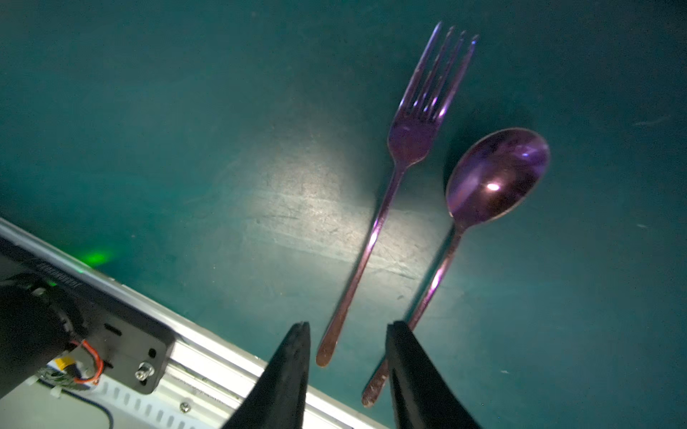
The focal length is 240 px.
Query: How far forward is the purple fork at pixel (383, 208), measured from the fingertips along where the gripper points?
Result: approximately 68 mm
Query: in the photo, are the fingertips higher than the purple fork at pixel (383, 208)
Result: no
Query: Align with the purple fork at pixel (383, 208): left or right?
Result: right
